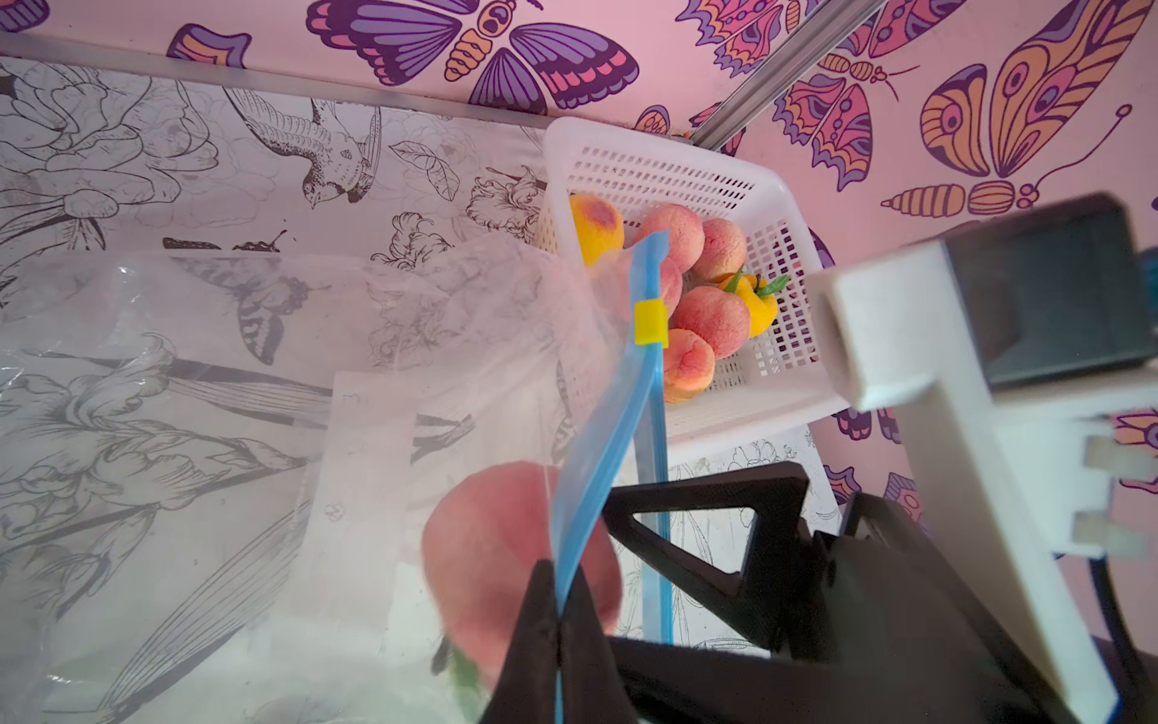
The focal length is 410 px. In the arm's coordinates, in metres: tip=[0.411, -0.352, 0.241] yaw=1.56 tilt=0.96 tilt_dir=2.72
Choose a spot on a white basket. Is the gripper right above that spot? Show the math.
White basket: at (597, 164)
Where the gripper would land: (394, 547)
Gap right in the image ≈ 0.102 m
Gap up in the image ≈ 0.275 m
Image right, in the arm's axes = (cos(yaw), sin(yaw)) = (cos(1.56), sin(1.56)) = (0.011, 1.000)
Image up, in the arm's axes = (-sin(yaw), cos(yaw)) = (-1.000, 0.011)
Move = gap right × image right + gap up × image up = 0.102 × (0.011, 1.000) + 0.275 × (-1.000, 0.011) = (-0.274, 0.105) m
New position = tip + move = (0.411, -0.352) + (-0.274, 0.105) = (0.137, -0.247) m
Length of the move = √((-0.274)² + 0.105²) = 0.293 m
Lined up (within 0.02 m)? 0.293 ≥ 0.02, so no
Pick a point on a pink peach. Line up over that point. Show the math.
Pink peach: at (713, 312)
Where the gripper would land: (394, 547)
Gap right in the image ≈ 0.262 m
Gap up in the image ≈ 0.200 m
Image right, in the arm's axes = (cos(yaw), sin(yaw)) = (cos(1.56), sin(1.56)) = (0.011, 1.000)
Image up, in the arm's axes = (-sin(yaw), cos(yaw)) = (-1.000, 0.011)
Move = gap right × image right + gap up × image up = 0.262 × (0.011, 1.000) + 0.200 × (-1.000, 0.011) = (-0.197, 0.264) m
New position = tip + move = (0.411, -0.352) + (-0.197, 0.264) = (0.214, -0.088) m
Length of the move = √((-0.197)² + 0.264²) = 0.329 m
Lined up before the move (within 0.02 m)? 0.329 ≥ 0.02, so no
